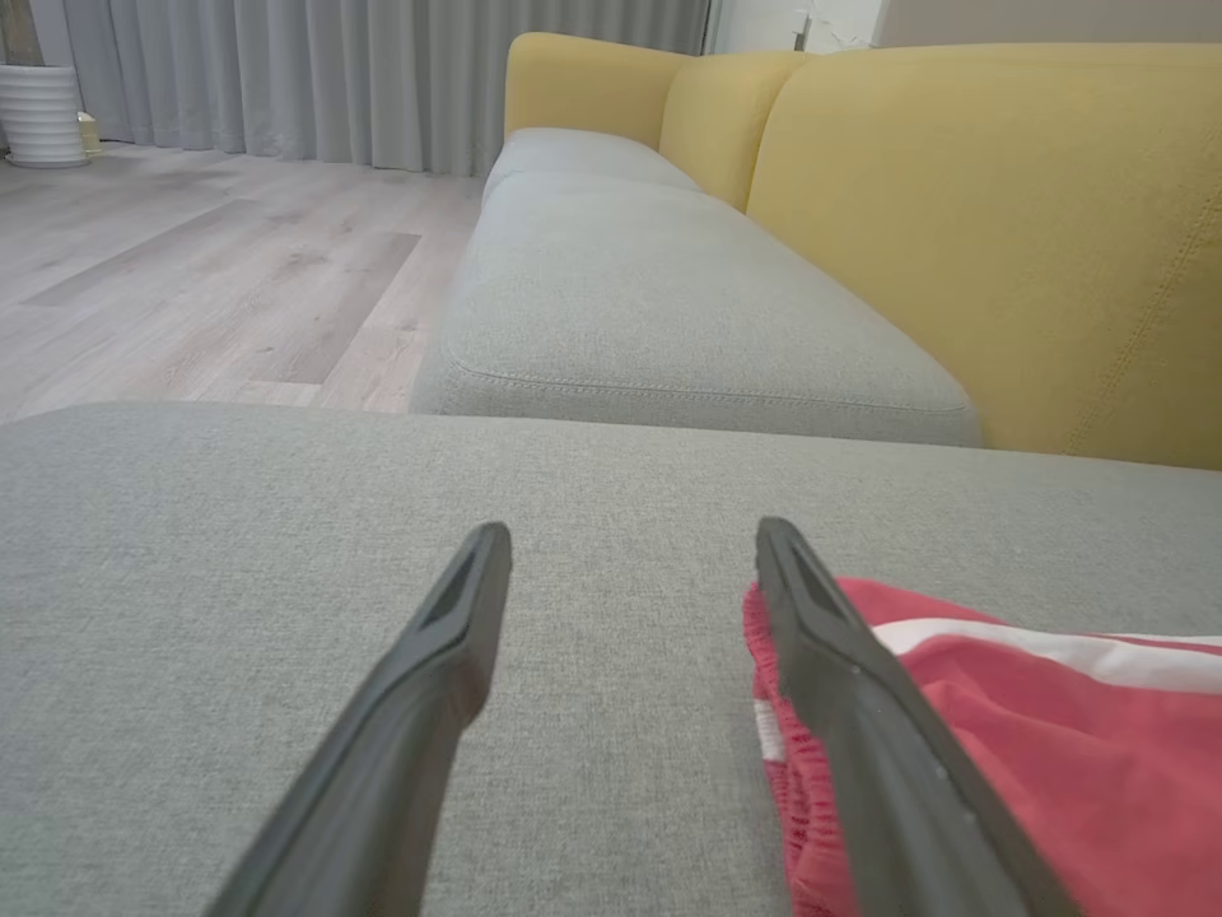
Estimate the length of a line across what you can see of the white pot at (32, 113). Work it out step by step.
Physical size ≈ 27.4 cm
Endpoints: (0, 118), (75, 107)
Size in the image = √((75 − 0)² + (118 − 107)²) = 76 px
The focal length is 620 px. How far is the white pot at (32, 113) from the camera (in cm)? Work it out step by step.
Distance from the camera = focal length × physical size ÷ size in the image = 620 × 27.4 ÷ 76 = 223.5 cm
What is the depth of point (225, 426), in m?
0.345
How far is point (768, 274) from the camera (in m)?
0.789
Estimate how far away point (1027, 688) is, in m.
0.189
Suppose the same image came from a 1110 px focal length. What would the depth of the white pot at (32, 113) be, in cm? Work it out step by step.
Distance from the camera = focal length × physical size ÷ size in the image = 1110 × 27.4 ÷ 76 = 400.2 cm
